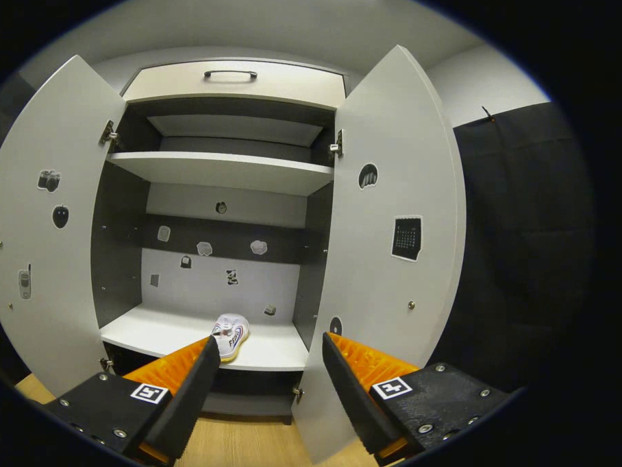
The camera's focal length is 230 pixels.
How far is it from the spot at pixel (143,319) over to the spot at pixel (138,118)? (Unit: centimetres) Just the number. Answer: 73.3
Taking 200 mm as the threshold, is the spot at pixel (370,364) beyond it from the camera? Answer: no
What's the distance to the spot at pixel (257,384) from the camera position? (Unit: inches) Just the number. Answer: 21.7
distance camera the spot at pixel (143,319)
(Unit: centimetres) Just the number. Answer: 48.6
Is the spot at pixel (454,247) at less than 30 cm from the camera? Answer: yes
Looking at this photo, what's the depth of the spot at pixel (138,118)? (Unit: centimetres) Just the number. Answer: 43.8
